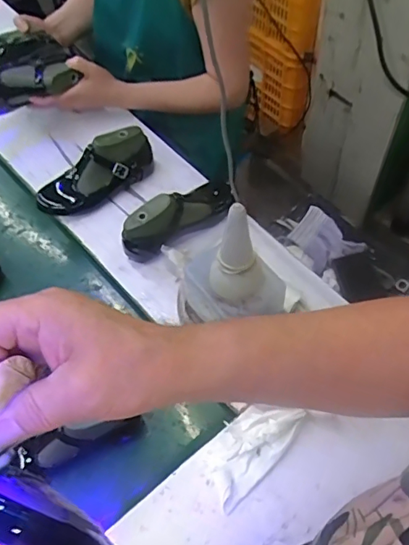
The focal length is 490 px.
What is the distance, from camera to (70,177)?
0.89m

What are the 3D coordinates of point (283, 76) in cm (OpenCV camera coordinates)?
(27.6, -64.7, 179.0)

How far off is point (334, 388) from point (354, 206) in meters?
1.56

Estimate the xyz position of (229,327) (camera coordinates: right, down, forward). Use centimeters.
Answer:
(1.6, 3.6, 30.4)

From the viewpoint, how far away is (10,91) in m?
0.92

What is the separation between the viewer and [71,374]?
0.26 meters

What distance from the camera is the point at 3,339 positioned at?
0.27 meters

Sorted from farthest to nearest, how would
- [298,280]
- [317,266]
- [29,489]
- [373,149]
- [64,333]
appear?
[373,149]
[317,266]
[298,280]
[29,489]
[64,333]

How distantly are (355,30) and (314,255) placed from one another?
672 millimetres

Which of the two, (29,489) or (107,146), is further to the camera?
(107,146)

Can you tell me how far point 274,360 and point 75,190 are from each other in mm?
667

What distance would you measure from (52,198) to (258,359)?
689 millimetres

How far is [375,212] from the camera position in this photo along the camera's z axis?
5.432 feet

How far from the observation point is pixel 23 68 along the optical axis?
3.054 ft

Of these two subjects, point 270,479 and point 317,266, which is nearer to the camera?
point 270,479

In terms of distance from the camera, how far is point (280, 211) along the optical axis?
183.6 cm

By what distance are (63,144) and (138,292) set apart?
0.38m

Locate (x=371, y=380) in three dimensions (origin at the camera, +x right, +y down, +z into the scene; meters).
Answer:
(0.113, 0.073, 0.319)

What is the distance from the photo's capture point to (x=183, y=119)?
1.15 metres

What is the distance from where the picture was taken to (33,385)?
0.880ft

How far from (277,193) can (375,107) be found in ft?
1.99

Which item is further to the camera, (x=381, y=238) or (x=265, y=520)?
(x=381, y=238)

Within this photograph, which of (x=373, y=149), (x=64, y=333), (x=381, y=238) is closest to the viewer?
(x=64, y=333)
